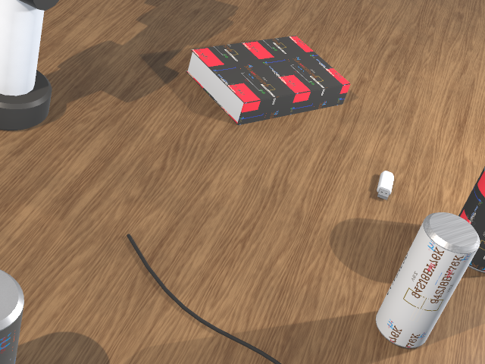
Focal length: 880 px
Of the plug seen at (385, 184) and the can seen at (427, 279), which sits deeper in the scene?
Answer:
The plug is deeper.
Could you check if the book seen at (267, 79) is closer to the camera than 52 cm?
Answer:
no
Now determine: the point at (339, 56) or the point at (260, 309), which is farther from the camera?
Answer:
Looks like the point at (339, 56).
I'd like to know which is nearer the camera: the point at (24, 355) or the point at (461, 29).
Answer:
The point at (24, 355) is closer to the camera.
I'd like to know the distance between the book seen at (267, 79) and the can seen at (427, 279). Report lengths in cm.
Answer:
The distance is about 40.8 cm.
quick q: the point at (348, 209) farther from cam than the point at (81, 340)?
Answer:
yes
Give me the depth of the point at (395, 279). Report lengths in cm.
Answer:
Looks like 82.3 cm.
